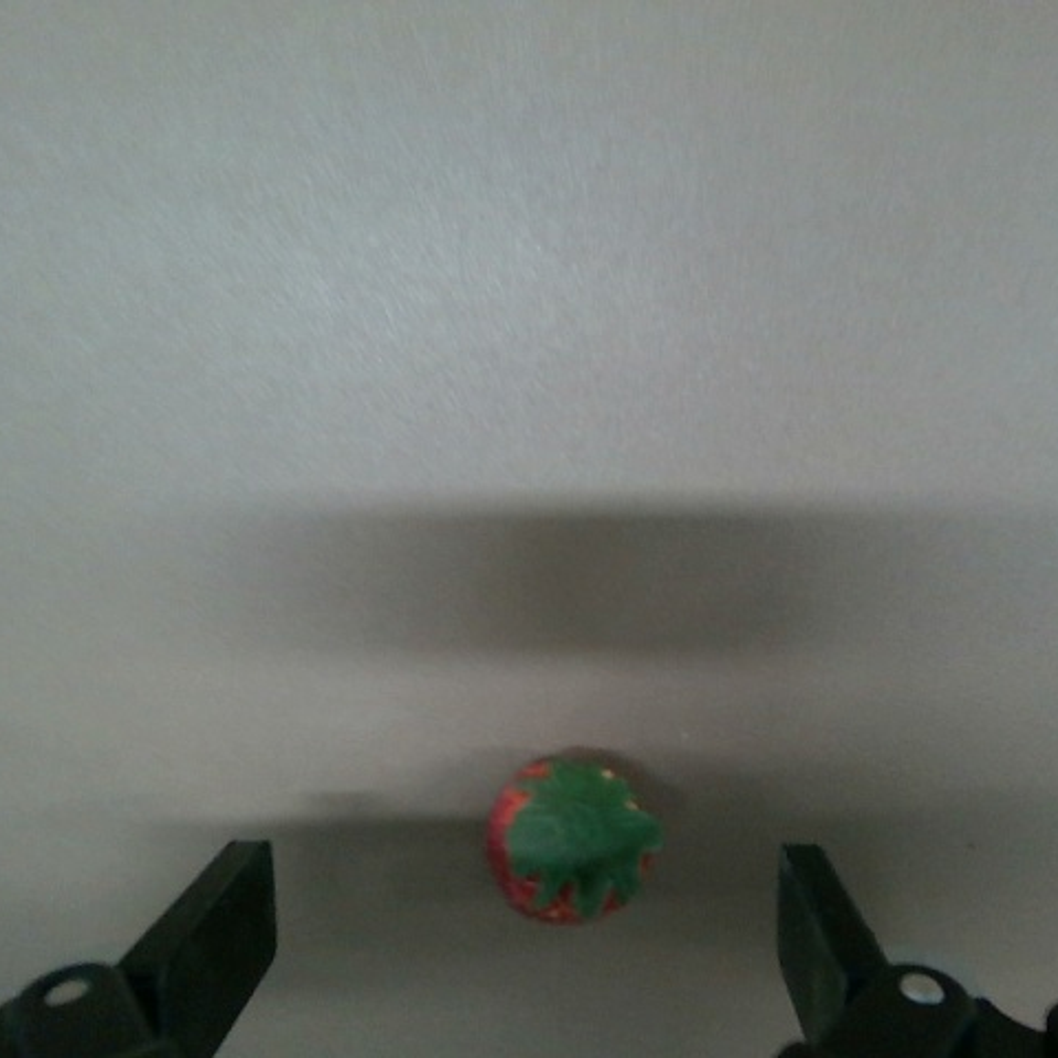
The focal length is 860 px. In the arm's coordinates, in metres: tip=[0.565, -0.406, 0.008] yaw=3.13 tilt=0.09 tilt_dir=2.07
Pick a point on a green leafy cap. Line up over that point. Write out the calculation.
Green leafy cap: at (571, 840)
Where the gripper would land: (528, 861)
Error right in the picture ≈ 0.009 m
Error up in the picture ≈ 0.010 m
Picture right, in the arm's axes = (cos(yaw), sin(yaw)) = (cos(3.13), sin(3.13)) = (-1.000, 0.012)
Picture up, in the arm's axes = (-sin(yaw), cos(yaw)) = (-0.012, -1.000)
Move = error right × picture right + error up × picture up = 0.009 × (-1.000, 0.012) + 0.010 × (-0.012, -1.000) = (-0.009, -0.010) m
Goal = tip + move = (0.565, -0.406) + (-0.009, -0.010) = (0.556, -0.416) m
Length of the move = √((-0.009)² + (-0.010)²) = 0.013 m
Lined up before moving (within 0.02 m)? 0.013 < 0.02, so yes
